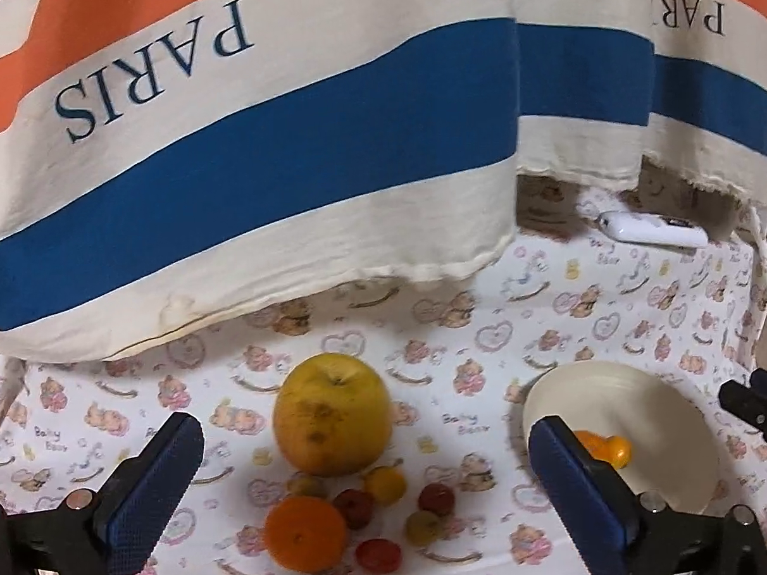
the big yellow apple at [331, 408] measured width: 8.1 centimeters
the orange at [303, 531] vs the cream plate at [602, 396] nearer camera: the orange
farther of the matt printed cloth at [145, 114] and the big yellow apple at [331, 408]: the big yellow apple
